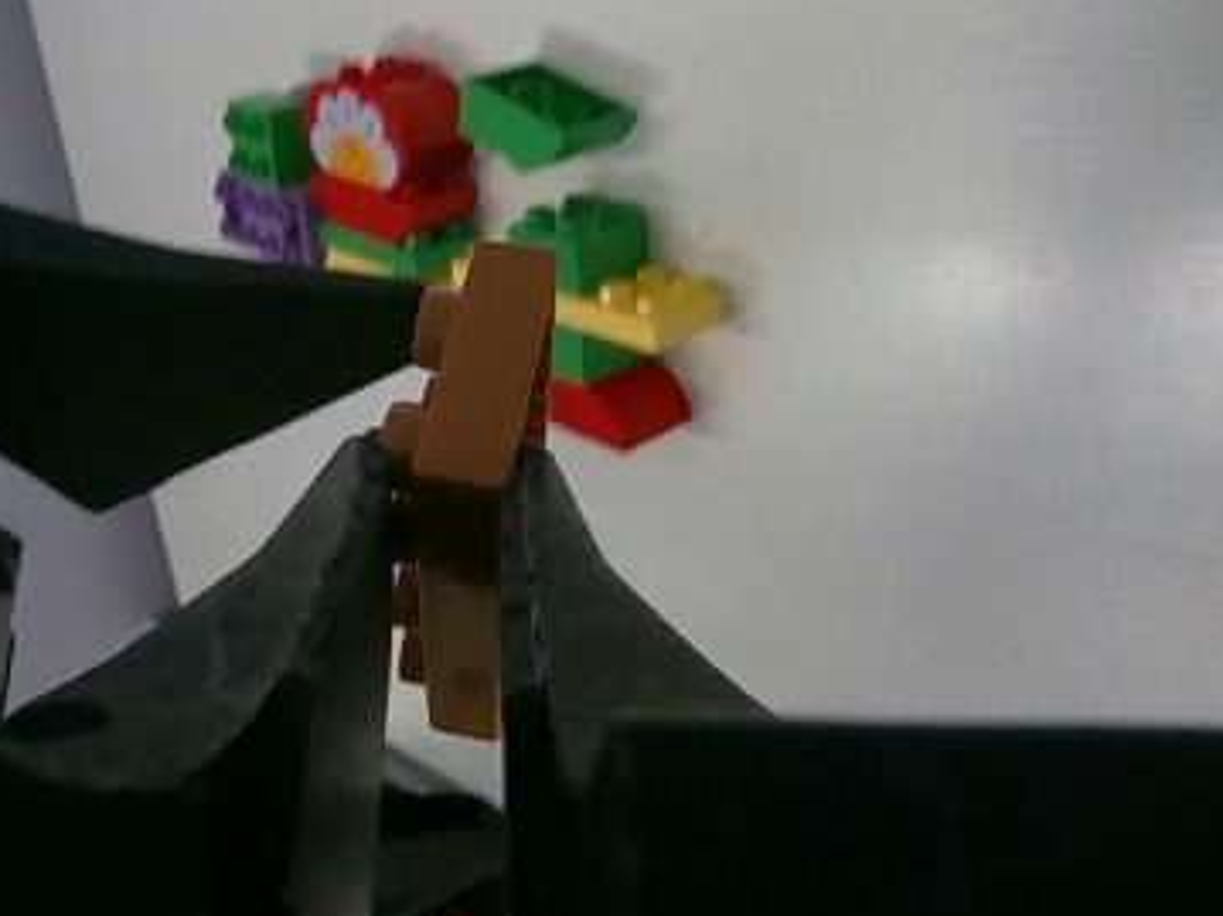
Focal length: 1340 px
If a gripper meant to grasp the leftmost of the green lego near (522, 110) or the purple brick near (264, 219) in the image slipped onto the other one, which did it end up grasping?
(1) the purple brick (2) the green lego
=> (2)
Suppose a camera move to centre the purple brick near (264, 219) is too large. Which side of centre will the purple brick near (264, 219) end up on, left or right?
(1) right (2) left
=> (1)
